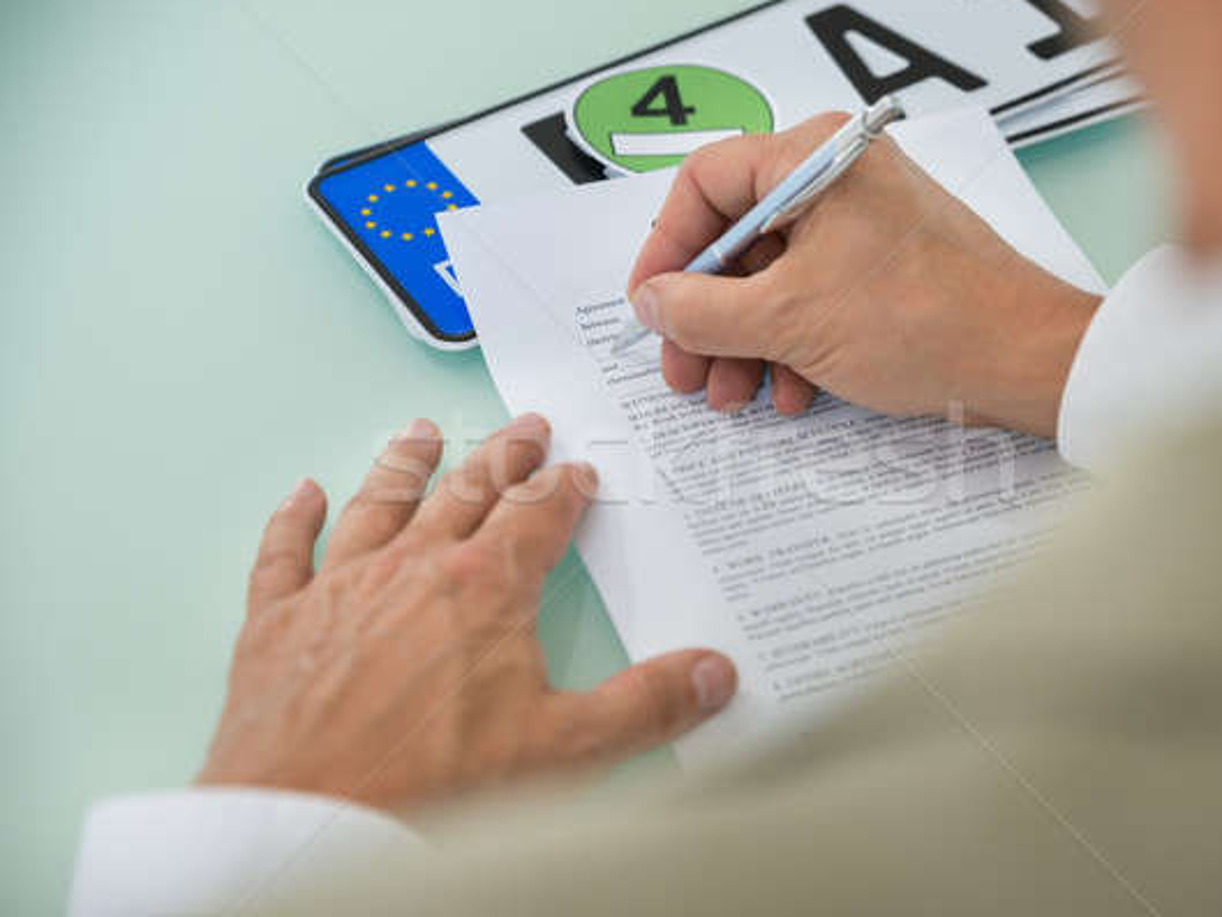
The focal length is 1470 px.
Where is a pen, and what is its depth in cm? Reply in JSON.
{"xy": [788, 197], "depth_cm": 49.1}
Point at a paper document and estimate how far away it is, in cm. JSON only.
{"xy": [758, 479], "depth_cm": 49.2}
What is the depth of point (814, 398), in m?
0.515
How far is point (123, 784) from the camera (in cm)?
44.1
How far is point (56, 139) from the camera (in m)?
0.588
